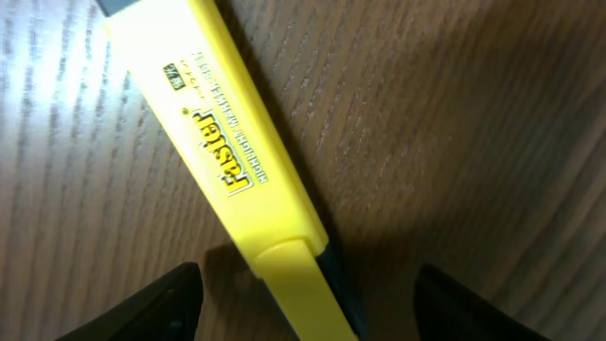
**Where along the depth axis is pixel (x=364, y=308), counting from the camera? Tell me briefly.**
About 11 cm from the camera.

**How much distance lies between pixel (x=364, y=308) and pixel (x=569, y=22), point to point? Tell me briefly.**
Best guess: 10 cm.

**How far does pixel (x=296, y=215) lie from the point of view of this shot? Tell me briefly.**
Roughly 8 cm.

